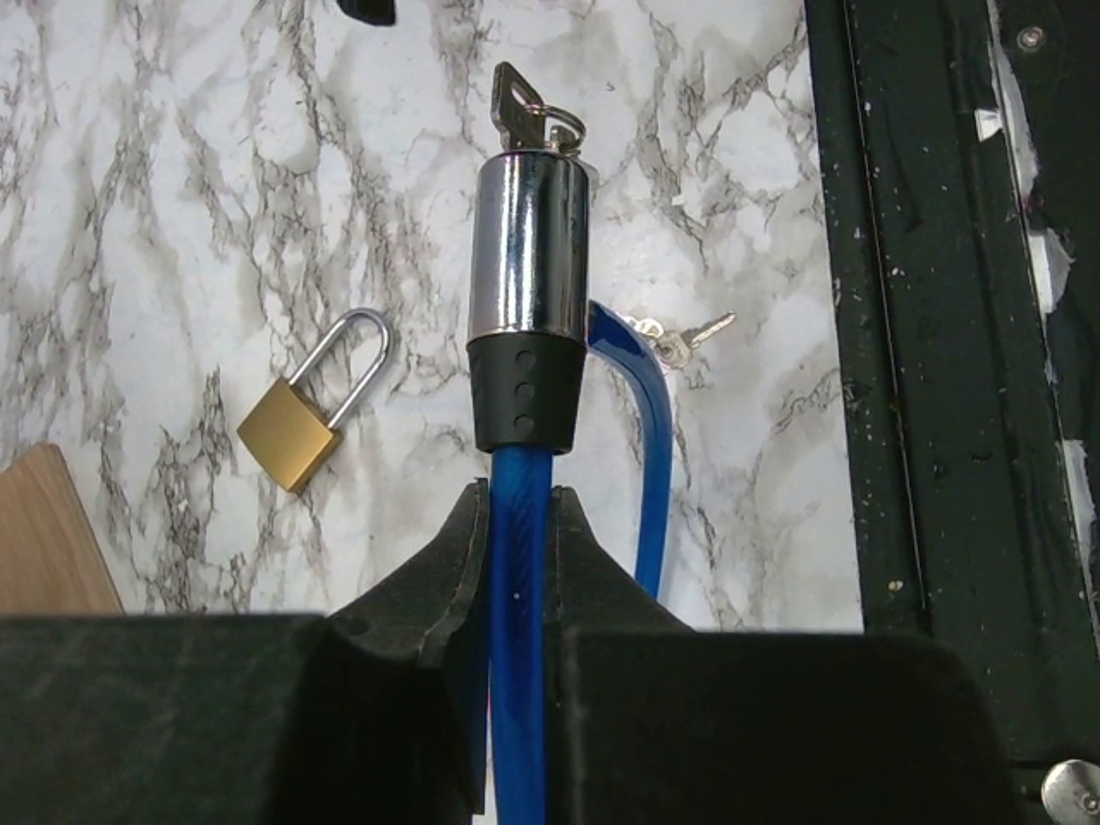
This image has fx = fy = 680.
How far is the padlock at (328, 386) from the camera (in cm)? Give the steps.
Actual size ≈ 11.4 cm
Endpoints: (262, 466), (384, 319)
Apparent size = √((384 - 262)² + (466 - 319)²) = 191 px
Depth = focal length · actual size / apparent size = 680 · 11.4 / 191 = 40.6 cm
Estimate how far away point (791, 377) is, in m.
0.332
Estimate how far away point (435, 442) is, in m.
0.384
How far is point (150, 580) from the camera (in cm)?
43.2
